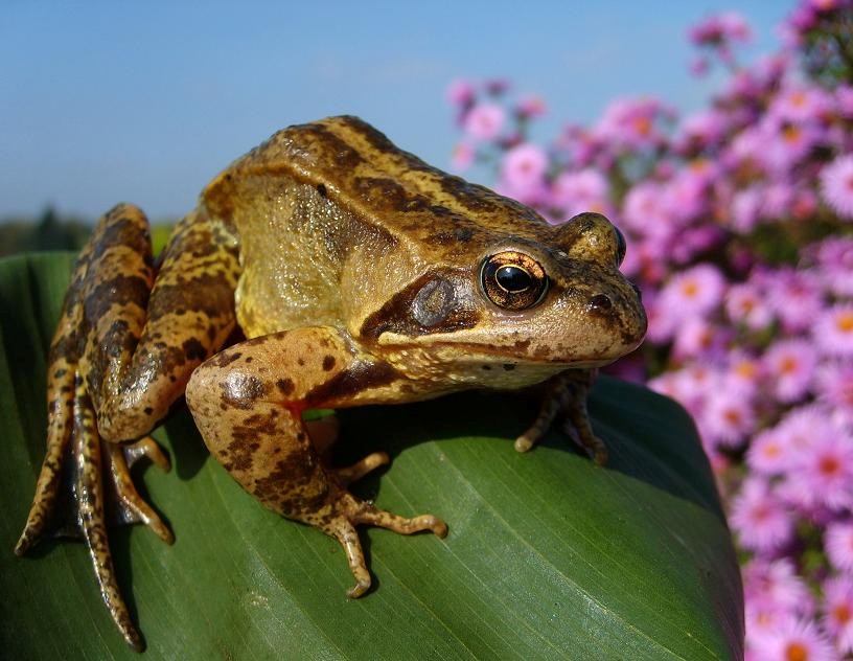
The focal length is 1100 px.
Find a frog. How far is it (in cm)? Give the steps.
Pixel: (318, 331)
Endpoints: (51, 414), (621, 242)
Size in pixels = √((621 − 51)² + (414 − 242)²) = 595 px
Actual size ≈ 7.0 cm
Depth = focal length × actual size ÷ size in pixels = 1100 × 7.0 ÷ 595 = 12.9 cm
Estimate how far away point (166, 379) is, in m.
0.131
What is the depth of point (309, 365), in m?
0.127
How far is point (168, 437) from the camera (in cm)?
13.6
